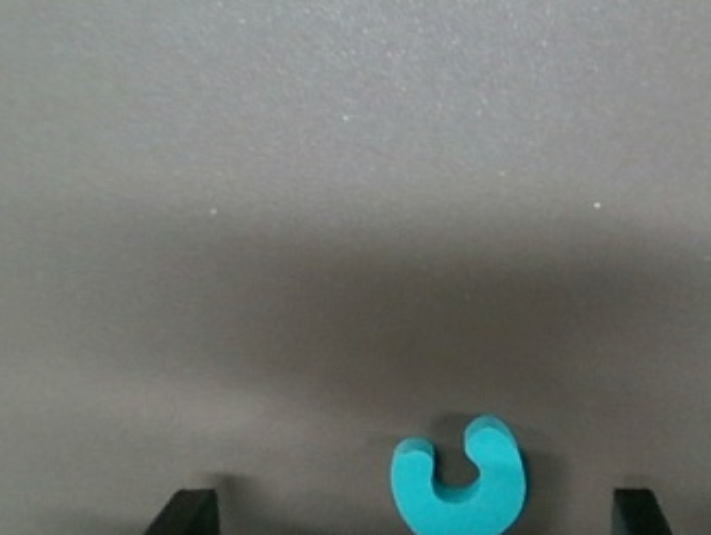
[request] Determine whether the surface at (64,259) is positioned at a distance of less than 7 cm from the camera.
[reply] no
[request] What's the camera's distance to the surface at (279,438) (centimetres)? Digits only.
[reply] 16.7
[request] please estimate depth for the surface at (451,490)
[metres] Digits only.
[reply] 0.164
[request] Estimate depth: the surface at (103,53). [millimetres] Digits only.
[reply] 158
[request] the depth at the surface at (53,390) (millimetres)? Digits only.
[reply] 170
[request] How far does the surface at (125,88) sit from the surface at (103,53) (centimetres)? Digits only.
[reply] 0.7
